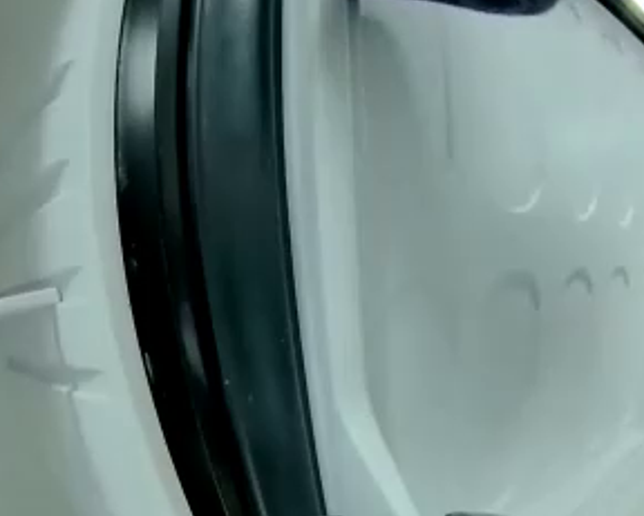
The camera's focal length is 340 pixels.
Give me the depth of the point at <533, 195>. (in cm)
15.5cm
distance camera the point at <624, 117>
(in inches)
7.5in
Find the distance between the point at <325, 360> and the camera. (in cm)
10.0cm
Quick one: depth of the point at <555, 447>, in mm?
169mm
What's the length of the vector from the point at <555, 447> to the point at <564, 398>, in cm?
3.9cm
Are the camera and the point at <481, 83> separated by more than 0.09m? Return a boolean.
true
